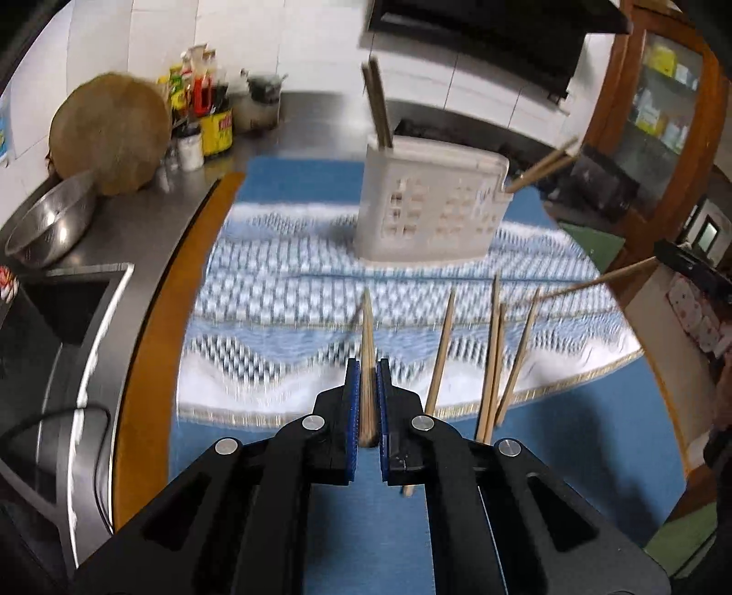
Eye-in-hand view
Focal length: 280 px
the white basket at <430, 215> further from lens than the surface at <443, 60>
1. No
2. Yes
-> 1.
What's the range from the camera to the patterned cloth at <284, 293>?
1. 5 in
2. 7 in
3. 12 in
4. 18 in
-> 3.
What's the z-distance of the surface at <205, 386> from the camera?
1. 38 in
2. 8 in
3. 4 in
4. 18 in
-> 2.
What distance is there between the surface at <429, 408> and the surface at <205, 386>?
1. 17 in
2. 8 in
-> 2.
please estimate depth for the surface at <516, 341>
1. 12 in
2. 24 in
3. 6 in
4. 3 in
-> 1.
